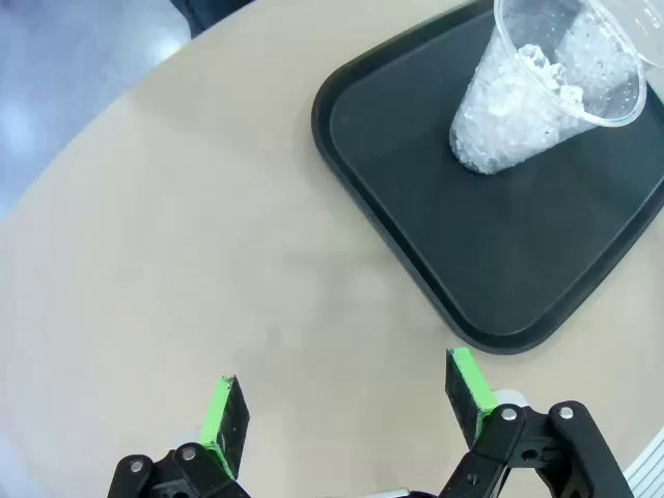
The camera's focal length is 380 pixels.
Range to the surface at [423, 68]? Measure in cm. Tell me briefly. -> The surface at [423, 68] lies at roughly 29.0 centimeters from the camera.
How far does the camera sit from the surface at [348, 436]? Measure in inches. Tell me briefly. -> From the lens, the surface at [348, 436] is about 10.5 inches away.
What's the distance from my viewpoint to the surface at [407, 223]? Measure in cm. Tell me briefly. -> Looking through the camera, the surface at [407, 223] is about 27.9 centimeters away.
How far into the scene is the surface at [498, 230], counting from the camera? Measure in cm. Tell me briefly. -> The distance between the lens and the surface at [498, 230] is 27.6 centimeters.
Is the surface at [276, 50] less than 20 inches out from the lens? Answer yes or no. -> Yes
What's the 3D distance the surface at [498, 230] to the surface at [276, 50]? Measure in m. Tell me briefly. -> A string stretched from the surface at [498, 230] to the surface at [276, 50] would measure 0.245 meters.
